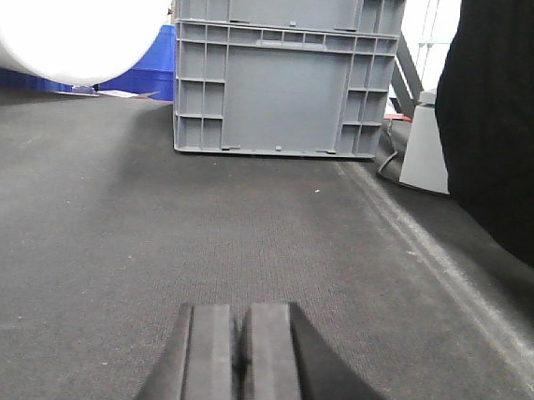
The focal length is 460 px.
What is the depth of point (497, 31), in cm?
44.0
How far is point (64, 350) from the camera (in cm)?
34.1
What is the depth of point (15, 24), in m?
1.094
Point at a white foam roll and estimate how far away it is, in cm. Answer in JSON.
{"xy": [49, 38], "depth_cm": 116.5}
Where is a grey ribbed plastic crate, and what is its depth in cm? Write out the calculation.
Location: (286, 78)
Opposite edges: (177, 86), (386, 95)
Span in pixels = sqrt((386 - 177)^2 + (95 - 86)^2) = 209 px
Actual span ≈ 38.1 cm
Distance from the camera = focal length * actual span / span in pixels = 460 * 38.1 / 209 = 83.9 cm
